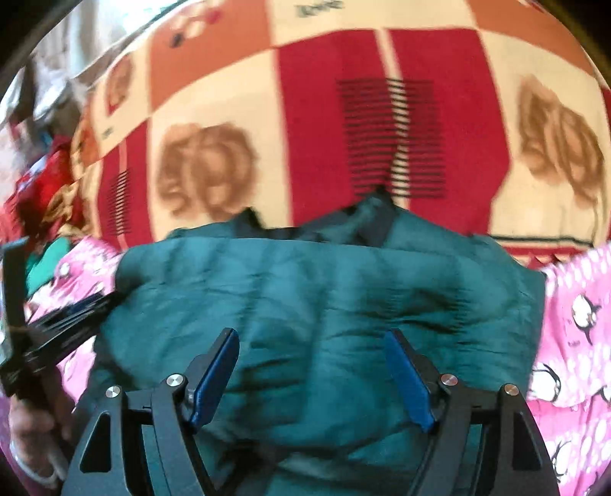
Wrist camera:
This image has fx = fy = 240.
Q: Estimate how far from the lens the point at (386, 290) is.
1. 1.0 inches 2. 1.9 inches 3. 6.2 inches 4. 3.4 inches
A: 3
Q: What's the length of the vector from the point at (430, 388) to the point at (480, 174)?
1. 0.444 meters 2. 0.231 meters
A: 2
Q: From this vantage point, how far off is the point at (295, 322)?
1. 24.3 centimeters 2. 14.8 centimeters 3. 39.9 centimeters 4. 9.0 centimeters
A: 2
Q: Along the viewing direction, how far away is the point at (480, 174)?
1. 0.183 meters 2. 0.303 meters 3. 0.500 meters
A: 1
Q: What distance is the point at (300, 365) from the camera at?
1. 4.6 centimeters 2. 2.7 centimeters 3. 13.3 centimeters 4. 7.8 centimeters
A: 3
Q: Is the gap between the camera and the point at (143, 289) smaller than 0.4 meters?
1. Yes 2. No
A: 1
